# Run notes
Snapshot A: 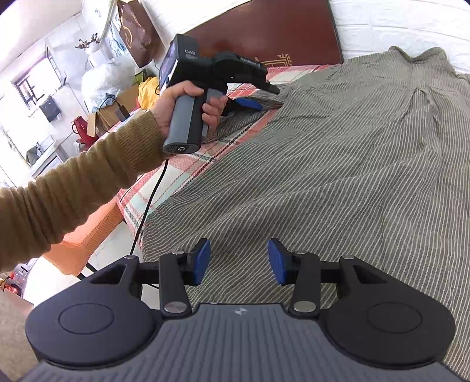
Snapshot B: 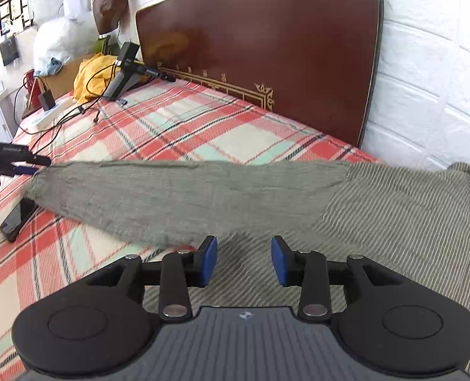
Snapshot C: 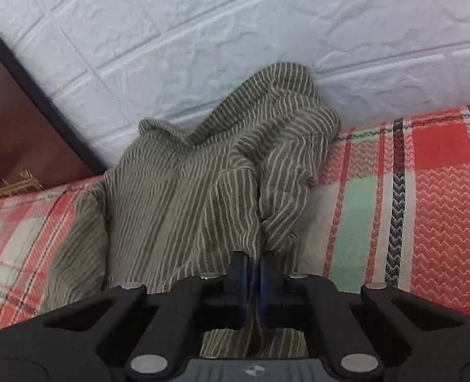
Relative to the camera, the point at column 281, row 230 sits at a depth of 16.4 cm.
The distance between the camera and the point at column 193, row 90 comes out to 30.1 cm.
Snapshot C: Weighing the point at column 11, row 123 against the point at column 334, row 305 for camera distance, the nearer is the point at column 334, row 305.
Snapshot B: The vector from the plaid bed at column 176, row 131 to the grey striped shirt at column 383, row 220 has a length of 33.7 cm.
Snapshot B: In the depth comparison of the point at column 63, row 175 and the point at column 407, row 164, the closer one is the point at column 407, row 164.
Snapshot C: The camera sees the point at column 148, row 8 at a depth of 24.8 cm.
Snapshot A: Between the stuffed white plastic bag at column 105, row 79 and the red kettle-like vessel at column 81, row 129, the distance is 82.4 cm.
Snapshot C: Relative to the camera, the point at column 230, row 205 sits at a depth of 16.9 cm.
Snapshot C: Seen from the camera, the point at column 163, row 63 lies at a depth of 28.8 cm.
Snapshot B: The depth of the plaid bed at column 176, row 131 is 39.0 cm.
